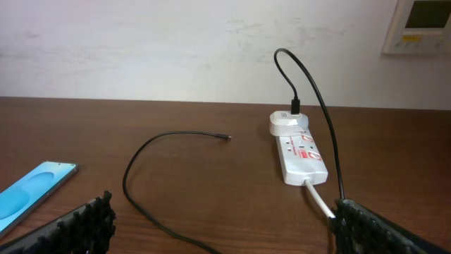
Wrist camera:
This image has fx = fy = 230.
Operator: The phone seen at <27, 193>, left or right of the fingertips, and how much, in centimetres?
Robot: 28.0 left
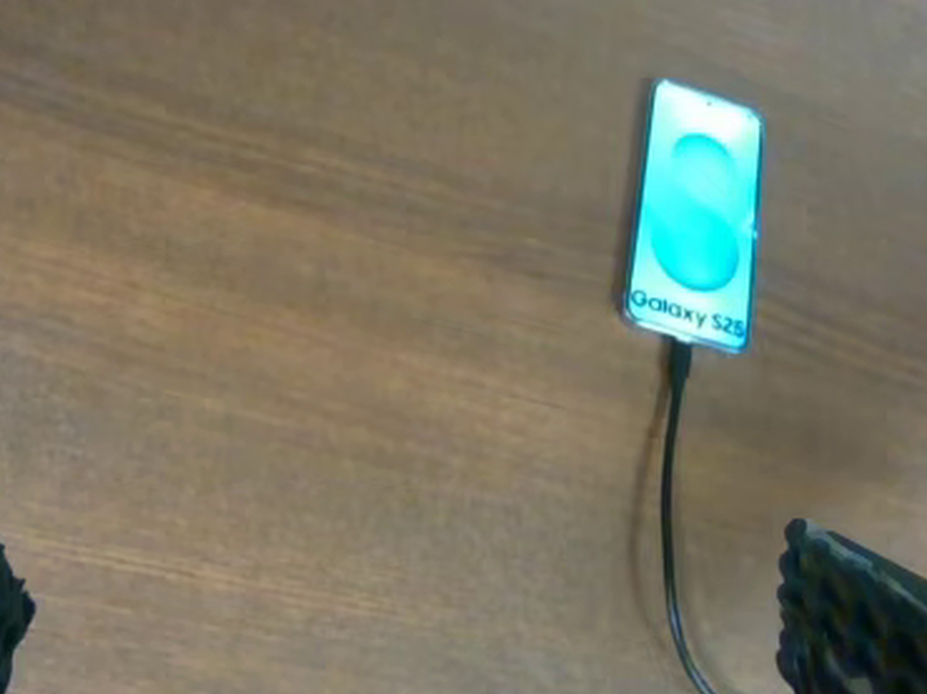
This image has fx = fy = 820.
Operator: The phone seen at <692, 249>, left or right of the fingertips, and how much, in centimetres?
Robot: 14.8 right
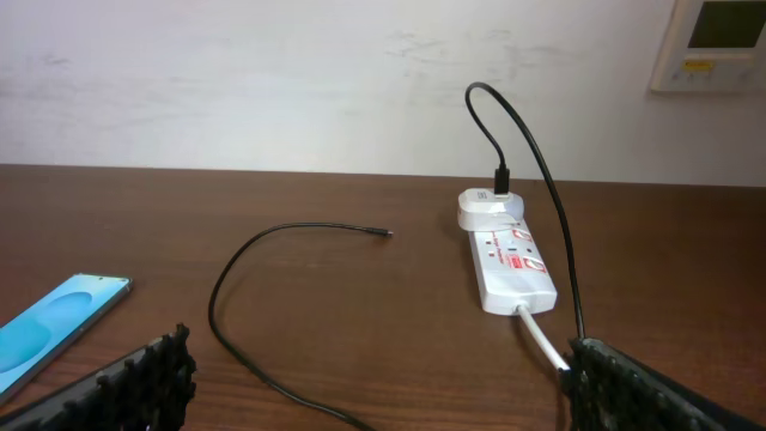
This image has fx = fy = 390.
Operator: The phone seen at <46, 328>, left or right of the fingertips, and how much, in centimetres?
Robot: 28.1 left
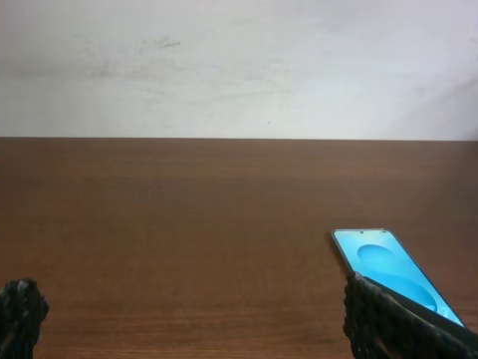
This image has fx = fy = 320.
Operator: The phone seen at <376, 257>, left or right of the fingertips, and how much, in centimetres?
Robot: 18.9 right
